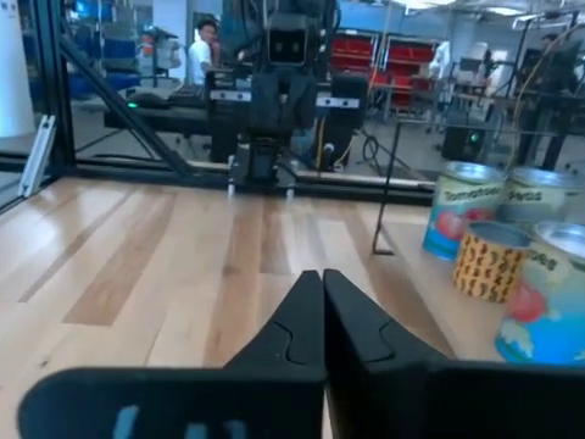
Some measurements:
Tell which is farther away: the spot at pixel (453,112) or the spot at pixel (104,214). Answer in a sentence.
Of the spot at pixel (453,112) and the spot at pixel (104,214), the one with the larger depth is the spot at pixel (453,112).

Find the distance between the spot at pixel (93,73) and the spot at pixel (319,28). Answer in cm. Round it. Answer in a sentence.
Going straight from the spot at pixel (93,73) to the spot at pixel (319,28) covers 42 cm.

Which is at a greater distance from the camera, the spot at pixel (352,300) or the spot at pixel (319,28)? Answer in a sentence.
Out of the spot at pixel (352,300) and the spot at pixel (319,28), the one further from the camera is the spot at pixel (319,28).

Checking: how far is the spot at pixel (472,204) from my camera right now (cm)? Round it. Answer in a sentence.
The depth of the spot at pixel (472,204) is 43 cm.

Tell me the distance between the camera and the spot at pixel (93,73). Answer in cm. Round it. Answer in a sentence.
The distance from the camera to the spot at pixel (93,73) is 65 cm.

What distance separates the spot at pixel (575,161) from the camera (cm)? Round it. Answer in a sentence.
From where the picture was taken, the spot at pixel (575,161) is about 412 cm away.

